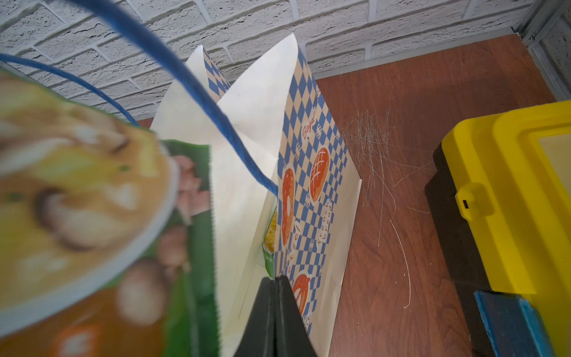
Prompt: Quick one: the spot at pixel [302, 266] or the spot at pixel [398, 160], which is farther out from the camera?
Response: the spot at pixel [398, 160]

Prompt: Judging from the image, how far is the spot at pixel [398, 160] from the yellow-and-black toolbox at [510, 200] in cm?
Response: 20.1 cm

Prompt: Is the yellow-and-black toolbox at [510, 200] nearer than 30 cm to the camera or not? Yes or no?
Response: yes

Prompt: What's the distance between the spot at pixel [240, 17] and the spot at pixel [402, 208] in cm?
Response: 44.8 cm

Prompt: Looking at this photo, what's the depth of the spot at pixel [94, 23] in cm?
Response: 42.4 cm

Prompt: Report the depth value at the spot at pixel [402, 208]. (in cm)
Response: 32.6 cm

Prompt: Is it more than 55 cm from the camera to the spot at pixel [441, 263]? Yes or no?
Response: no

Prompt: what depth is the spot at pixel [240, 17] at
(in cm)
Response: 40.0 cm

